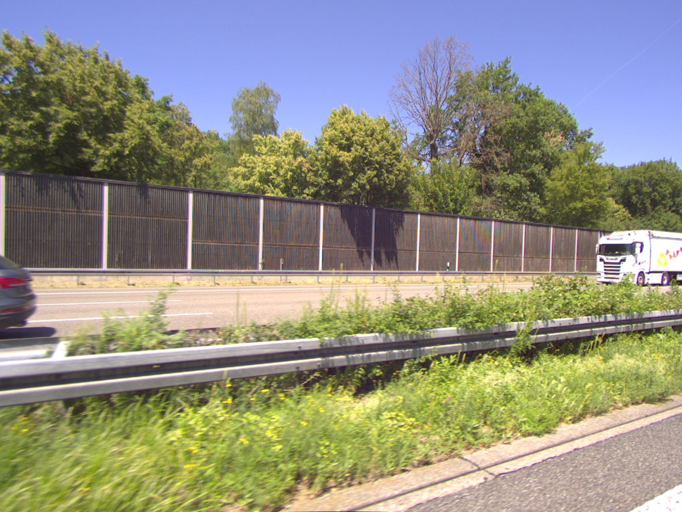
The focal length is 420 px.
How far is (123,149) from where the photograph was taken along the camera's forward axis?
824 inches

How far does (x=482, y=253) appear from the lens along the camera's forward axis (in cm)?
3455

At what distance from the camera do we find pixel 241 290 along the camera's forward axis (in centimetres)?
1630

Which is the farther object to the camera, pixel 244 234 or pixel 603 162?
pixel 603 162

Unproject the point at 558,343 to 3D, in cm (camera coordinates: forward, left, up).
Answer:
(644, -335, -130)

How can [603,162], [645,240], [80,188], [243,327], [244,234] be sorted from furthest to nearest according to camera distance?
[603,162] → [645,240] → [244,234] → [80,188] → [243,327]

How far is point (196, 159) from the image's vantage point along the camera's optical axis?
43.2 meters

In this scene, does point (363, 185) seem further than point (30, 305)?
Yes

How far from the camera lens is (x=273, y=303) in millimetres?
12207

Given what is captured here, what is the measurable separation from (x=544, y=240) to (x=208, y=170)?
1309 inches

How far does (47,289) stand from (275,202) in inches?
751

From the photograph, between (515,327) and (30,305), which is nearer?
(515,327)

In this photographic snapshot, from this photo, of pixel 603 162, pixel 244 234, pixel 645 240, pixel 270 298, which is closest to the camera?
pixel 270 298

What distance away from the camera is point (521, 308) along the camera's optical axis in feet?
18.3

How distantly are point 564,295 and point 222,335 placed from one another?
17.1 ft

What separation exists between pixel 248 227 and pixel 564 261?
31.5 metres

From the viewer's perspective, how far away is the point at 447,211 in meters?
32.3

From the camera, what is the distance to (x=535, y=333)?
569cm

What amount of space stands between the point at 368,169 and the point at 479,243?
13.0m

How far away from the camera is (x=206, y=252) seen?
916 inches

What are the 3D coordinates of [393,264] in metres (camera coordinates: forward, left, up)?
(29.91, -3.72, -0.56)

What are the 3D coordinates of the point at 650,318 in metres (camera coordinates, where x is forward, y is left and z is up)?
(7.40, -5.48, -1.06)

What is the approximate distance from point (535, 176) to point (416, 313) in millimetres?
47584
